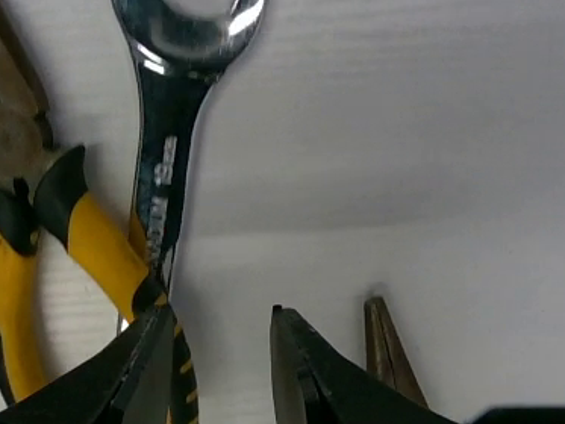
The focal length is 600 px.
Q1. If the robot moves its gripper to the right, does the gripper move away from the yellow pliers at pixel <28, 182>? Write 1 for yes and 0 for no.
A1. 1

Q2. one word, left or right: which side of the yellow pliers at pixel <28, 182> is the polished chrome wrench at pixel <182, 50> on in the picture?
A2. Right

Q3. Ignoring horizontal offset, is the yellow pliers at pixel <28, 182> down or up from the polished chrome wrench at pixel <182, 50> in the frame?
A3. Down

